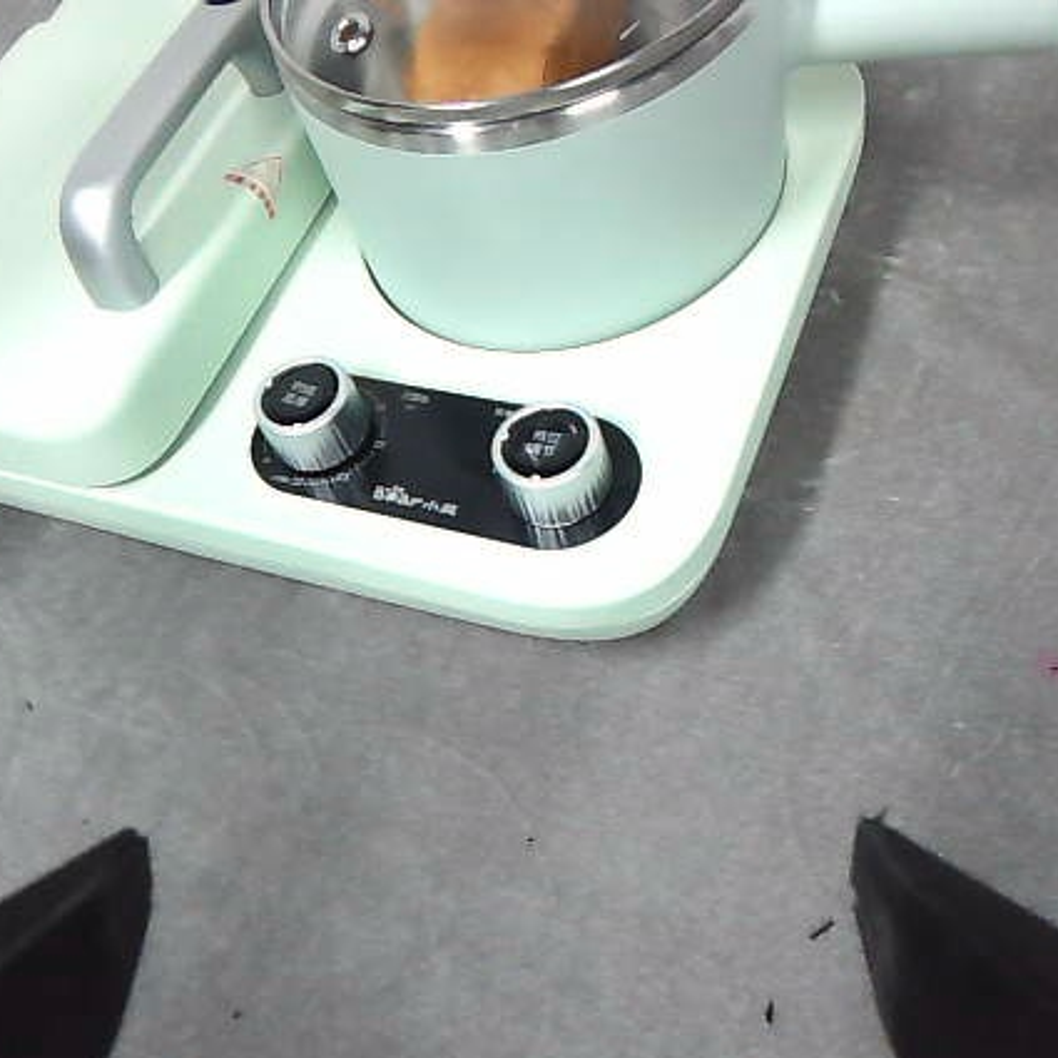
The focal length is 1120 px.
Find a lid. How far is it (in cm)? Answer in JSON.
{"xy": [439, 75], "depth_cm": 32.8}
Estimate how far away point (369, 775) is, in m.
0.367
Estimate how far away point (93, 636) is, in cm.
42.1
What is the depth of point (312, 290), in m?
0.408
